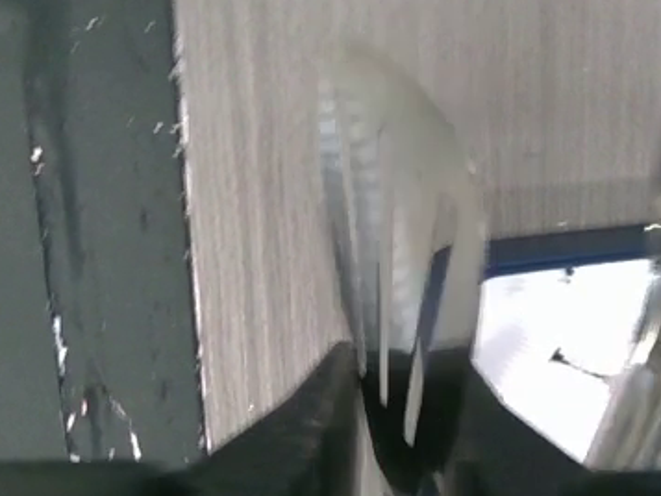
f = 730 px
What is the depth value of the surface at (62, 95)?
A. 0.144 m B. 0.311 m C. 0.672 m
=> B
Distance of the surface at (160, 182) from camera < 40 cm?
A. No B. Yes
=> B
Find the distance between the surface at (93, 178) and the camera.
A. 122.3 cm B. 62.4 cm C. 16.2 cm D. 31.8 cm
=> D
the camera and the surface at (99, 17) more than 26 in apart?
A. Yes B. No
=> B
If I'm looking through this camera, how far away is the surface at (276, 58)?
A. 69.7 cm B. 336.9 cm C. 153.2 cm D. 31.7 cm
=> D
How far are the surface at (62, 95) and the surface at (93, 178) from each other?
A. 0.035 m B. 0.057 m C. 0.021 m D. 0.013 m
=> A
